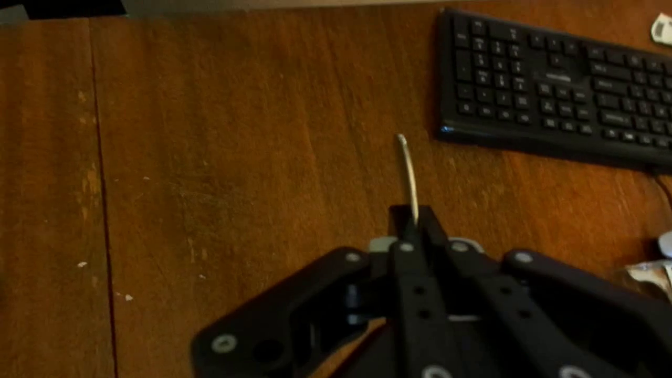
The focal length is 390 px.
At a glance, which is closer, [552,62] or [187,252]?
[187,252]

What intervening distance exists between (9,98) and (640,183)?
56.4 centimetres

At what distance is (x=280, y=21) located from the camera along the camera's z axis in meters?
0.356

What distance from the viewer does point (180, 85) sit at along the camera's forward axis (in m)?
0.321

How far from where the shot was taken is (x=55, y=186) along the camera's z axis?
11.07 inches

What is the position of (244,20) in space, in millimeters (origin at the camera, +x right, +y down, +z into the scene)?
(-86, -154, 349)

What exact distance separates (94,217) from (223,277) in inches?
4.05

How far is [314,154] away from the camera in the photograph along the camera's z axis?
1.074ft

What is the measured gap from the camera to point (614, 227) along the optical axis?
0.368m

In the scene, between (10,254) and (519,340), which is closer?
(519,340)

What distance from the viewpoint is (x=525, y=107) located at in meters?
0.355

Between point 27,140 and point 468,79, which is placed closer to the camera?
point 27,140

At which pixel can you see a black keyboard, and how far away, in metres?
(551, 84), 0.375 metres

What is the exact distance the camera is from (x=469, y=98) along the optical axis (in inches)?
13.63

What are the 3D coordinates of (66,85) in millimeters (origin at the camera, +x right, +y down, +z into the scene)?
(-213, -82, 302)

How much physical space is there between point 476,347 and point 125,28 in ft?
1.186

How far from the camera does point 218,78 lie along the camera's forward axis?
0.329 meters

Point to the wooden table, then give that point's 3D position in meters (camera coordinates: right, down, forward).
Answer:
(236,158), at (-0.083, -0.026, 0.313)

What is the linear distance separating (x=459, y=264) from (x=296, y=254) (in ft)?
0.650
